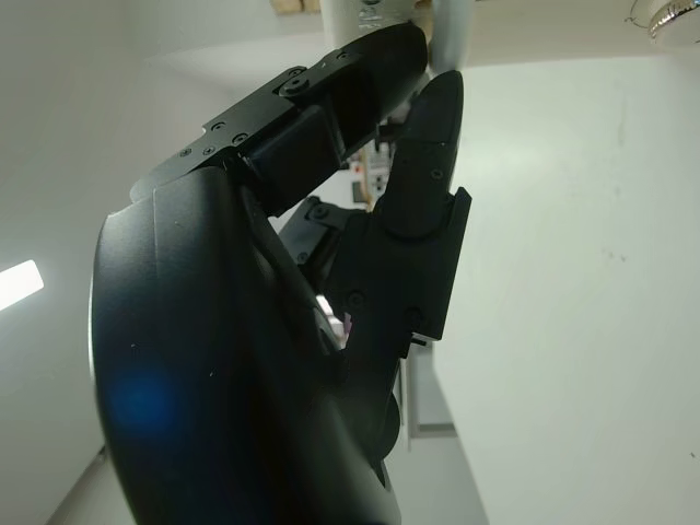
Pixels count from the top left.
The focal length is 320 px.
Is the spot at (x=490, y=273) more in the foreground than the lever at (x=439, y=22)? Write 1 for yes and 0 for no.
0
